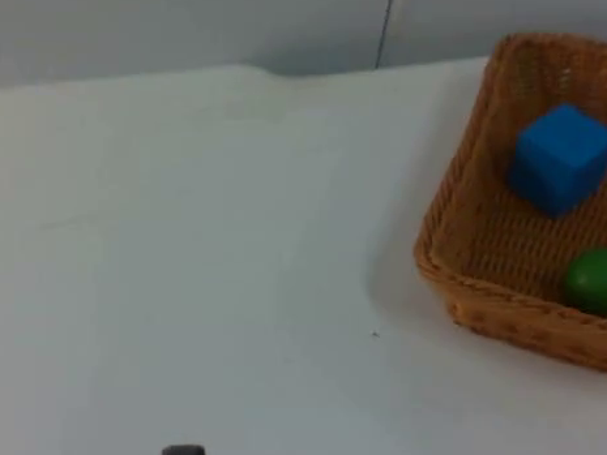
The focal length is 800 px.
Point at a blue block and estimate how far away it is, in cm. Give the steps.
Position in the image: (564, 150)
Endpoints: (533, 203), (586, 116)
Span in the image = √((586 - 533)² + (203 - 116)²) = 102 px
Real span ≈ 7.1 cm
Distance from the camera = focal length · real span / span in the image = 800 · 7.1 / 102 = 55.7 cm
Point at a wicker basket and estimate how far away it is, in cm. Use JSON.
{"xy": [498, 258], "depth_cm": 57.0}
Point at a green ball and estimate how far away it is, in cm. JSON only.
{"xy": [598, 284], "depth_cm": 51.1}
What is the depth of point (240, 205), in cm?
62.0
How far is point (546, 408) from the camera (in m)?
0.51
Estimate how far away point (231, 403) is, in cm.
50.7
